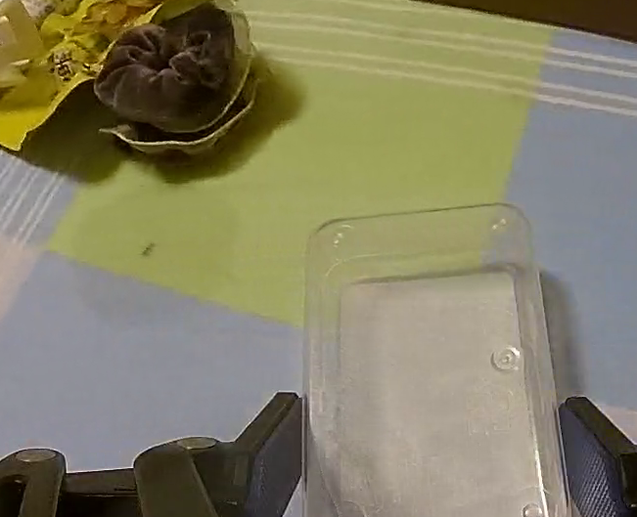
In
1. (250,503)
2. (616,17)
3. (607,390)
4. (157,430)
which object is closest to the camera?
(250,503)

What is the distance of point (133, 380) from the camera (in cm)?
21.2

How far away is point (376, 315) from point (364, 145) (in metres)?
0.088

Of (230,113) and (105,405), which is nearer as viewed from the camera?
(105,405)

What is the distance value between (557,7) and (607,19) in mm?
18

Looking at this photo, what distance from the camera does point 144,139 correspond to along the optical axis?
0.241m

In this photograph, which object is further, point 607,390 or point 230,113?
point 230,113

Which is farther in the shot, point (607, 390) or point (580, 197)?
point (580, 197)

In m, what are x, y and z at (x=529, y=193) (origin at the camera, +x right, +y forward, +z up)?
(0.062, 0.211, 0.019)

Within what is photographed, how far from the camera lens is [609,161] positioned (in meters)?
0.210

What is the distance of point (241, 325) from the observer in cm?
21.3

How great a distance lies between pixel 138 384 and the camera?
8.32 inches

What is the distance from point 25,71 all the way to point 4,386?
0.132 metres

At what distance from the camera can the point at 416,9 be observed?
26.7 cm

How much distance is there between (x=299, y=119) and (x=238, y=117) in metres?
0.023

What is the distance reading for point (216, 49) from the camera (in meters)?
0.229

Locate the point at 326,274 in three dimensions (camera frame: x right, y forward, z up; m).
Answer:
(0.002, 0.173, -0.004)

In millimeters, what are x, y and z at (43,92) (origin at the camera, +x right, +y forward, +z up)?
(-117, 288, 68)

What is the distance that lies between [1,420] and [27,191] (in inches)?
3.66

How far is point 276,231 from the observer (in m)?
0.228

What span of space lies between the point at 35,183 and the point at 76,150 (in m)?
0.020

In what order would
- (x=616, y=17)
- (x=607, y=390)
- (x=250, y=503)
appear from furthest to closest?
(x=616, y=17)
(x=607, y=390)
(x=250, y=503)

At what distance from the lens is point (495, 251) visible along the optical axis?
0.167 m
